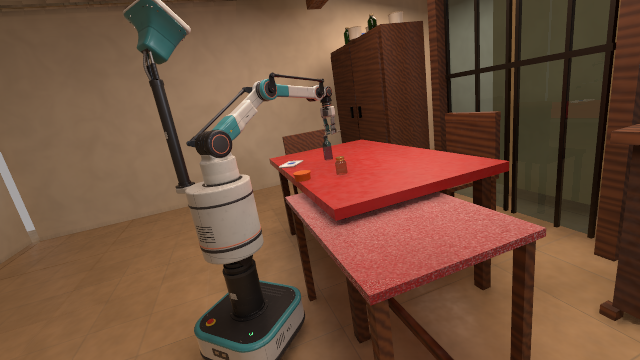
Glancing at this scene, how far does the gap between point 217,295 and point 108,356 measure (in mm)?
637

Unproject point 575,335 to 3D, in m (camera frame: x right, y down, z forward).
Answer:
(1.147, 0.698, 1.286)

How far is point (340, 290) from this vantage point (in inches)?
72.45

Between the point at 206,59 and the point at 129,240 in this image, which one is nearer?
the point at 129,240

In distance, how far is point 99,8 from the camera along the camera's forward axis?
11.378 feet

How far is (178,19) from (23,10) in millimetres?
3651

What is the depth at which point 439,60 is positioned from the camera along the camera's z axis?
2.653 metres

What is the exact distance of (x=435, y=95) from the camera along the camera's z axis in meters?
2.772

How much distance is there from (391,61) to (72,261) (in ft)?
12.892

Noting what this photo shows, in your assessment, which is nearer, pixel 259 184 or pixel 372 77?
pixel 372 77

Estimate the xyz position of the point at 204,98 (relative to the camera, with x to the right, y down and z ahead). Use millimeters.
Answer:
(-1627, -1148, 4036)

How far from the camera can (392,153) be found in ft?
6.649

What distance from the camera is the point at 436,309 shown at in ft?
5.120

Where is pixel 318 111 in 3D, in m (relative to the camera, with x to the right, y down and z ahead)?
(-0.024, -1.103, 4.613)

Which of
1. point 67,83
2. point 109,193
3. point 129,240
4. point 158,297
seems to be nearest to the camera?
point 158,297

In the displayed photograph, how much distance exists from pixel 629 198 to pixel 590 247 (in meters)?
0.900

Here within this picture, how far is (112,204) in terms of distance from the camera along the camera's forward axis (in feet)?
12.871

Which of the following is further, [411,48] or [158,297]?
[411,48]

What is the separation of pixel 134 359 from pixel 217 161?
4.007 feet

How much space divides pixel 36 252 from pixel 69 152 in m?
1.242

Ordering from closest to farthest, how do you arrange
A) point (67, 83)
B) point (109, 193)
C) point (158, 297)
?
point (158, 297), point (67, 83), point (109, 193)

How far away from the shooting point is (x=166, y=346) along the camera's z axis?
1603 mm

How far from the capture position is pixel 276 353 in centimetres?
132.4
